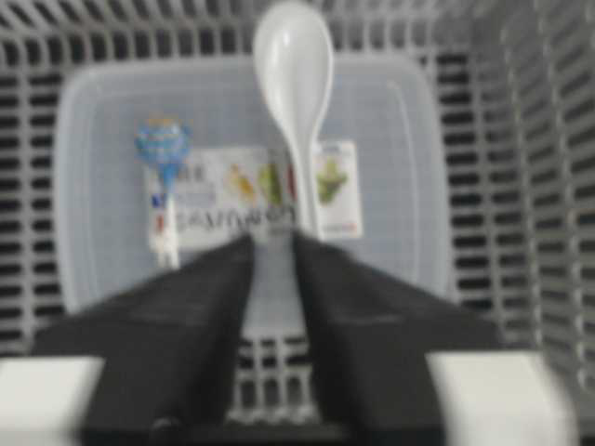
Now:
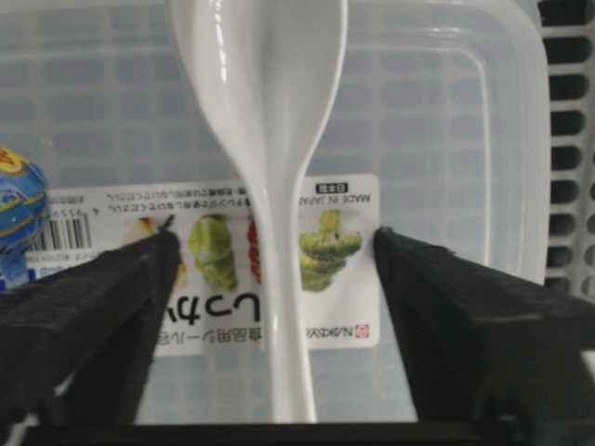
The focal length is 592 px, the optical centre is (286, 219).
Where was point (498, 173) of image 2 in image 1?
[415, 140]
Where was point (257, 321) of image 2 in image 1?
[294, 223]
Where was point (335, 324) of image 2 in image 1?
[337, 224]
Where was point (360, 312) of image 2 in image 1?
[351, 217]
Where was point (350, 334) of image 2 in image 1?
[346, 229]
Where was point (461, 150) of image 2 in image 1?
[394, 129]
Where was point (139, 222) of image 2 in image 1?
[231, 168]
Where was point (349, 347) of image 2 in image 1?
[345, 237]
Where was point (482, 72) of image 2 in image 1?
[399, 92]
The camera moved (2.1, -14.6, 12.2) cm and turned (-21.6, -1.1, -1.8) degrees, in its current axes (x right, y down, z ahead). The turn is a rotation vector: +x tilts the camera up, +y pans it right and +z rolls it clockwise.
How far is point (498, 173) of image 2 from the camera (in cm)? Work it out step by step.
Match in image 1: (415, 140)
Lens distortion: small
Corrected for the turn = (415, 140) rotated by (21.6, 1.1, 1.8) degrees = (452, -108)
Shift in y = -108 - 173 = -281 px
Pixels from centre = -108 - 219 = -327 px
Depth = (focal length * move down - pixels from centre * move ahead) / shift = (592 * (-14.6) - (-327) * 12.2) / (-281) = (-8643.2 - (-3989.4)) / (-281) = -4653.8 / (-281) = 16.6 cm
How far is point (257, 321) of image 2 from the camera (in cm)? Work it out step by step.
Match in image 1: (294, 223)
Lens distortion: small
Corrected for the turn = (294, 223) rotated by (21.6, 1.1, 1.8) degrees = (310, -10)
Shift in y = -10 - 321 = -331 px
Pixels from centre = -10 - 219 = -229 px
Depth = (focal length * move down - pixels from centre * move ahead) / shift = (592 * (-14.6) - (-229) * 12.2) / (-331) = (-8643.2 - (-2793.8)) / (-331) = -5849.4 / (-331) = 17.7 cm
